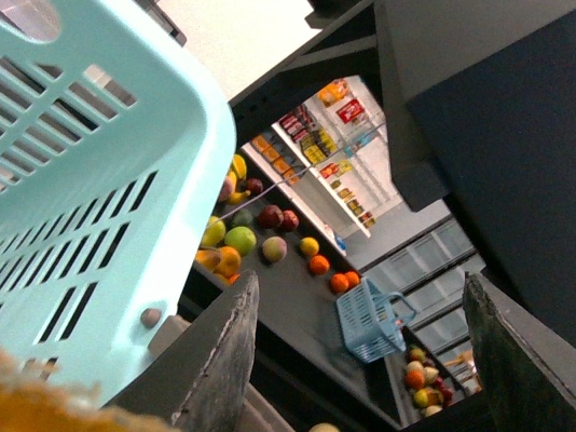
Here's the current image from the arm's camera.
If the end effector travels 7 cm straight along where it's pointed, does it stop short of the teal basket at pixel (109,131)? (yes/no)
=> Yes.
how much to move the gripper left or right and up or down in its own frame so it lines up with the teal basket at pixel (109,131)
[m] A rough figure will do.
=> Left by 0.14 m, down by 0.03 m.
